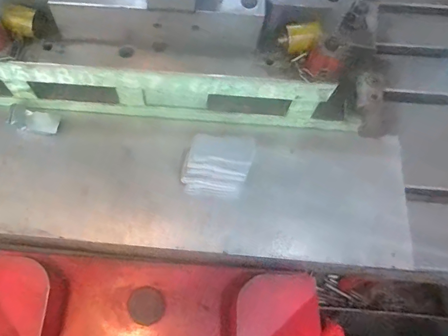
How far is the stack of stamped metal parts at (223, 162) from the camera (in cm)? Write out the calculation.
Edge pixels: (182, 165), (251, 165)
Actual size ≈ 10.5 cm
Size in pixels = 251 - 182 = 69 px
Focal length ≈ 370 px
Depth = focal length · actual size / size in pixels = 370 · 10.5 / 69 = 56.3 cm
